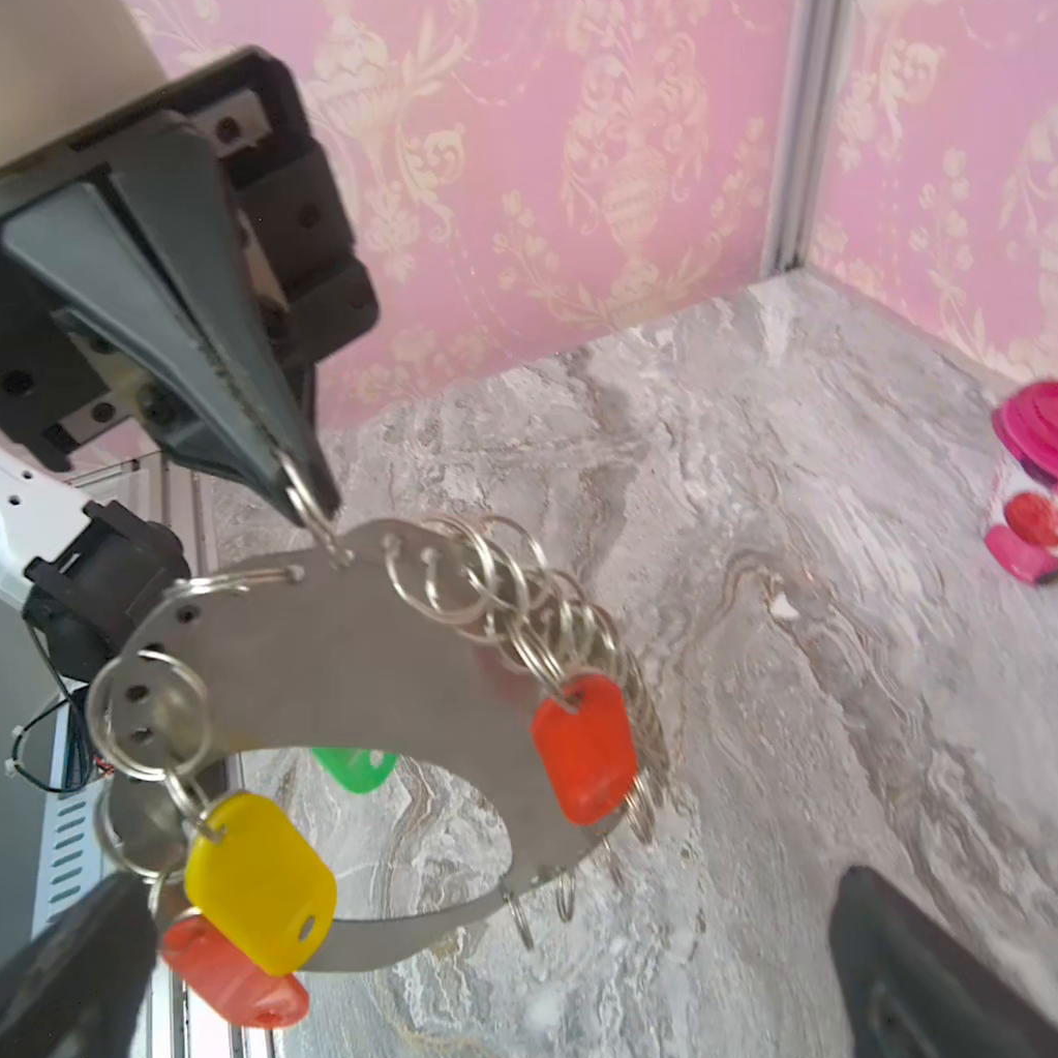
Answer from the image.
<question>Suppose the arm on whichever side of the frame is closer handles the yellow tag at pixel (x=261, y=880). Is that the left-side arm?
Options: no | yes</question>
<answer>yes</answer>
<question>A point further along the ray from the yellow tag at pixel (x=261, y=880) past the red tag at pixel (x=584, y=743) lies on which side of the red tag at pixel (x=584, y=743), left or right?
Options: right | left</question>
<answer>right</answer>
